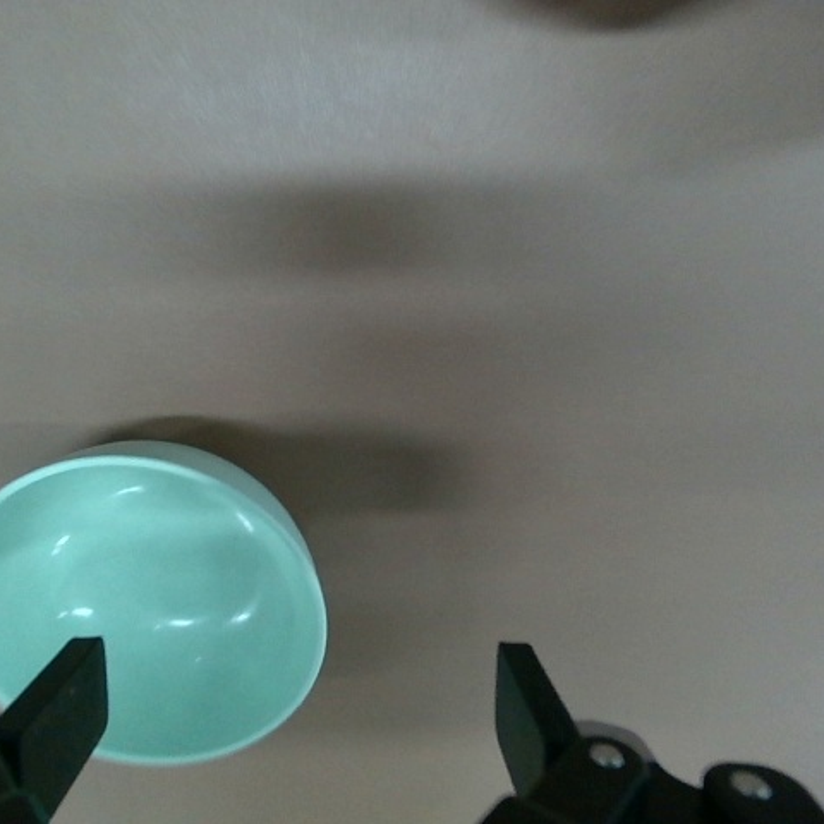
- In gripper-forward terms, how far away is the green bowl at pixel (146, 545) from the tips (cm)?
- 11.4 centimetres
- Is the green bowl left or right of the robot hand?
- left
